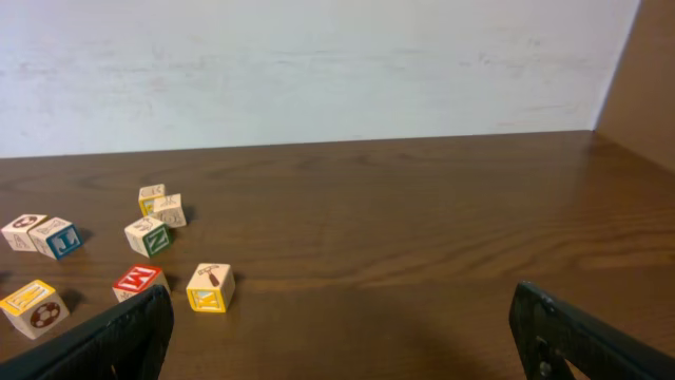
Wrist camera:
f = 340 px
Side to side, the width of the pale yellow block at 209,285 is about 4 centimeters.
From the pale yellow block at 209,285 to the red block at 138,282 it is 6 centimeters.
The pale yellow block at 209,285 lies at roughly 29 centimeters from the camera.
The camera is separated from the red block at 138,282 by 29 centimeters.
